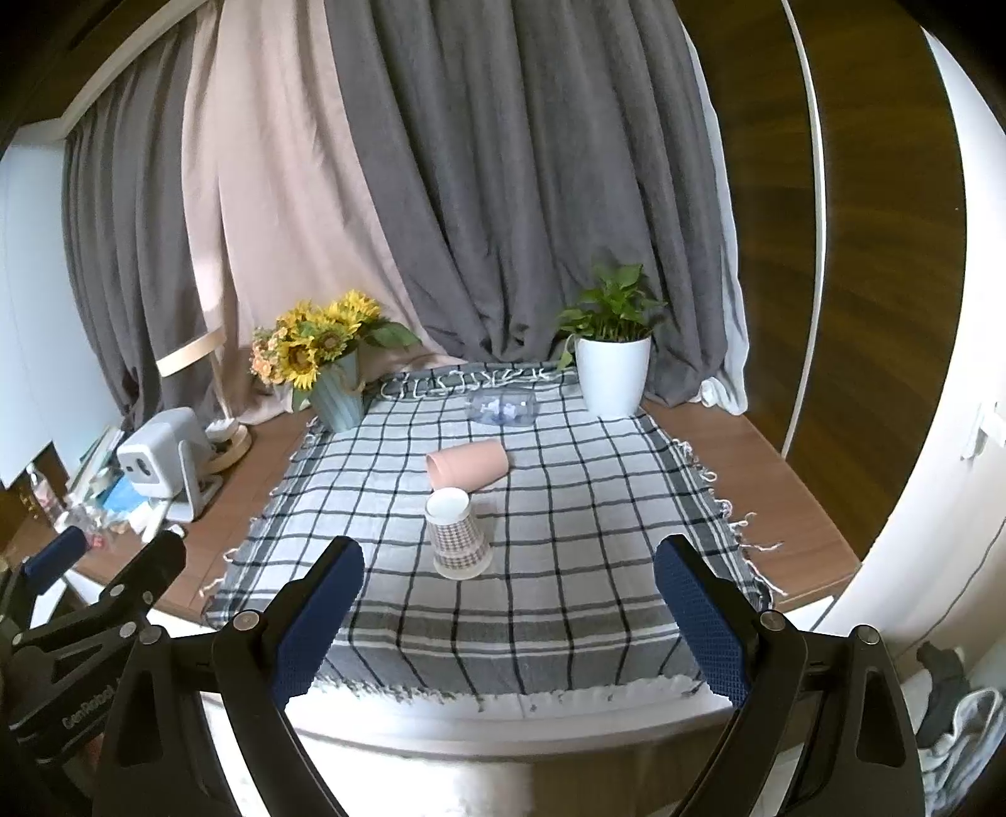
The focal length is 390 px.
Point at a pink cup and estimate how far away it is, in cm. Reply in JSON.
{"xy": [469, 466], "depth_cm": 52.9}
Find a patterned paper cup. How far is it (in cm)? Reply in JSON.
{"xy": [463, 551], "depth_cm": 40.7}
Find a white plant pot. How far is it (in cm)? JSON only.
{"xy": [613, 370], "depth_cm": 63.0}
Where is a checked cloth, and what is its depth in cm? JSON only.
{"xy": [567, 608], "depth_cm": 37.3}
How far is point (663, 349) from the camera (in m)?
0.711
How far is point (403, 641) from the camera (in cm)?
35.3
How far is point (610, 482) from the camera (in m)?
0.540
